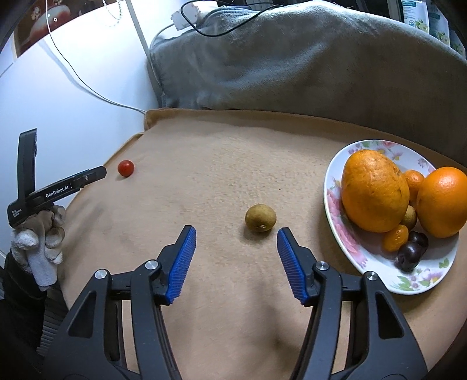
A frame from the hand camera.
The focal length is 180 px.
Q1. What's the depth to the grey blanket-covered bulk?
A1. About 8 inches.

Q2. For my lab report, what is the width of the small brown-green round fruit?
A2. About 1 inch.

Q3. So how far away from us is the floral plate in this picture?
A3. About 4 inches.

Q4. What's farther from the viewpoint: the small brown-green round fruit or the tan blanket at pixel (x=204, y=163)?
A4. The tan blanket.

